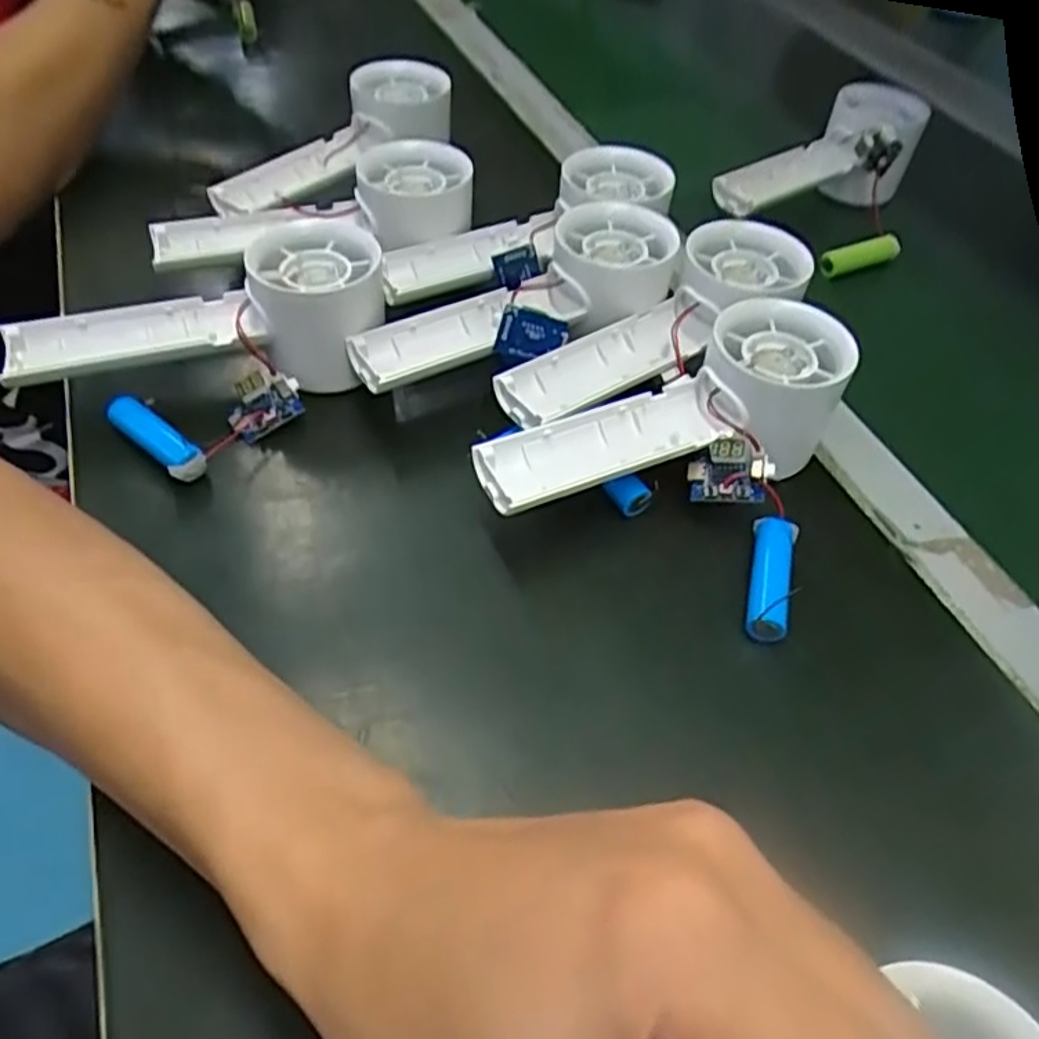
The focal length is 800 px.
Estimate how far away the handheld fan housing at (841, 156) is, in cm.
51.1
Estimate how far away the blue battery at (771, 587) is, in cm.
30.5
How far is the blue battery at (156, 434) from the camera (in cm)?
32.7
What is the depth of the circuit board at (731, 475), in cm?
31.8
